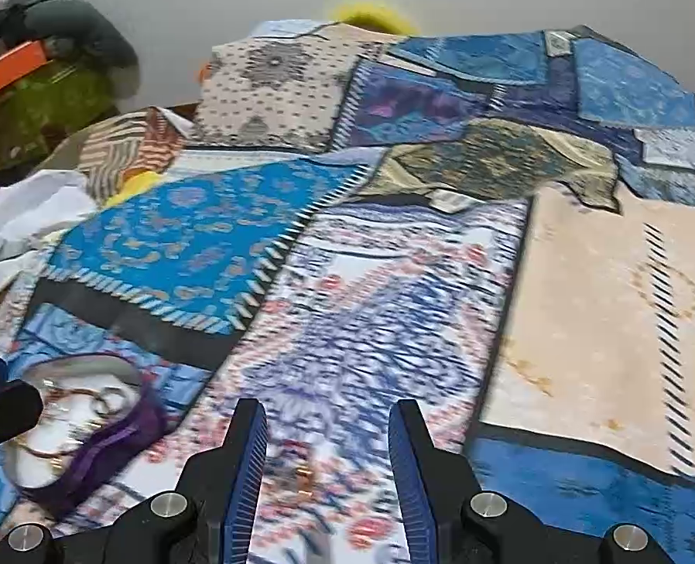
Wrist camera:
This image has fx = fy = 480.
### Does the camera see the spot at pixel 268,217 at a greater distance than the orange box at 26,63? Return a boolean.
false

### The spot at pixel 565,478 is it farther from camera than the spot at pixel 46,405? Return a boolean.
false

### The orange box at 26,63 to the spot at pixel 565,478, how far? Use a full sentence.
The orange box at 26,63 and the spot at pixel 565,478 are 167.1cm apart.

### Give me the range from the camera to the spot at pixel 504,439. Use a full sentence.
The spot at pixel 504,439 appears at a camera distance of 18.3cm.

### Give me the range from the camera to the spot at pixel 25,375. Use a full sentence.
The camera's distance to the spot at pixel 25,375 comes out to 24.5cm.

